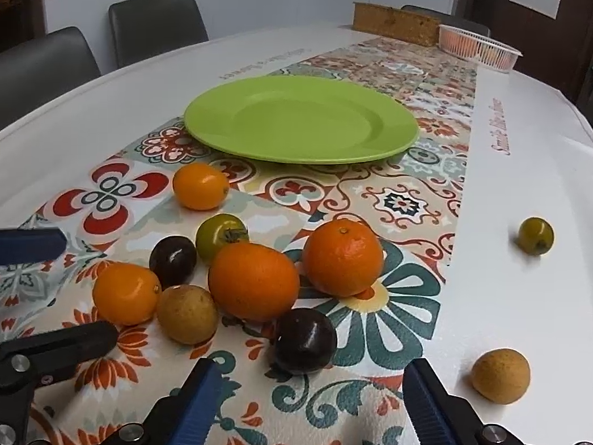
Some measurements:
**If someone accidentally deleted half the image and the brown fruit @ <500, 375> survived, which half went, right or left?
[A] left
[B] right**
A

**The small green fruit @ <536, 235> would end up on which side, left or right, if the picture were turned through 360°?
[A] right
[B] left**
A

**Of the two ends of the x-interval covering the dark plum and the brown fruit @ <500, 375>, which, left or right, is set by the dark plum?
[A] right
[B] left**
B

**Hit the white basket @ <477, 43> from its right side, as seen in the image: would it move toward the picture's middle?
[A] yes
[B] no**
A

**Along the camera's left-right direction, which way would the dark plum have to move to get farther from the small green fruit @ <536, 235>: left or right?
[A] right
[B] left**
B

